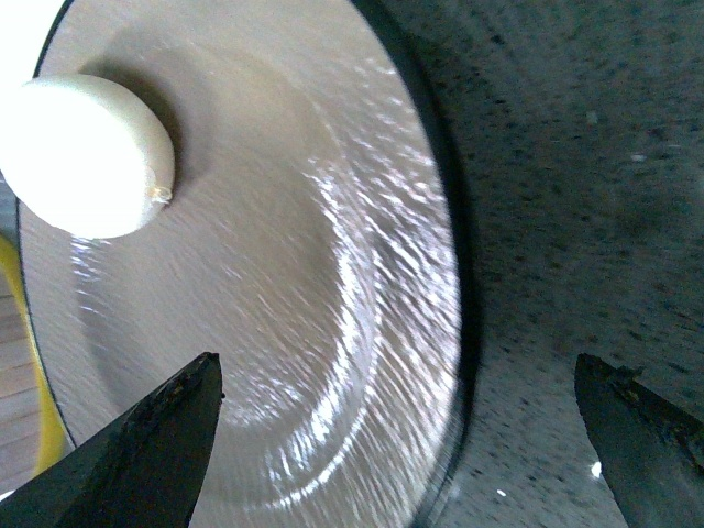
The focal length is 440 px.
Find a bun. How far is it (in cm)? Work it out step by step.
Position in the image: (87, 153)
Opposite edges: (87, 75), (87, 238)
Size in pixels = 238 - 75 = 163 px
Physical size ≈ 5.8 cm
Distance from the camera = focal length * physical size / size in pixels = 440 * 5.8 / 163 = 15.7 cm
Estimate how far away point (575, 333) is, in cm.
11.0
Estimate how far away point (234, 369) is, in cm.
16.8
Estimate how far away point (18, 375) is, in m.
0.293
